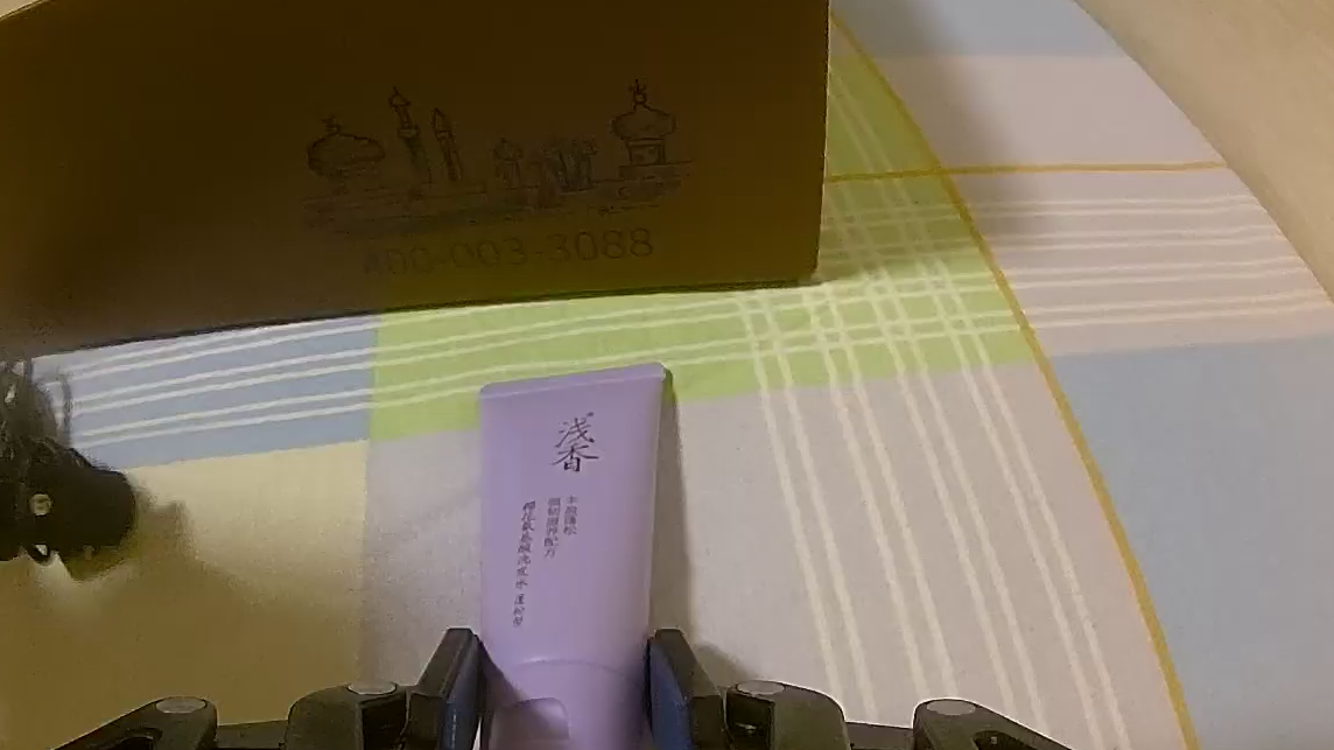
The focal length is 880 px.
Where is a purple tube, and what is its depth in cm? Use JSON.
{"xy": [570, 449], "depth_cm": 16.6}
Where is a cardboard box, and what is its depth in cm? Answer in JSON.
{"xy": [461, 18], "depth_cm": 16.6}
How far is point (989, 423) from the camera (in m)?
0.194
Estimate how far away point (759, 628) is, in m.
0.176
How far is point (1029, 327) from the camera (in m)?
0.208
